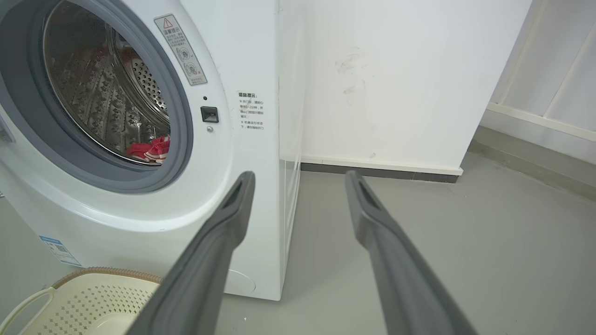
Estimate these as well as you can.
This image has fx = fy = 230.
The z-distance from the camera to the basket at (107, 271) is 46.7 cm.
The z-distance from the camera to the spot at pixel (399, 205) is 87.2 cm.
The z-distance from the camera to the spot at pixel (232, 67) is 26.3 cm.
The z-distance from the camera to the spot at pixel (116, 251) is 51.2 cm.
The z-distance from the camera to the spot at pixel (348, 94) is 85.8 cm.
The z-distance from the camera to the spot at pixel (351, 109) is 88.4 cm.
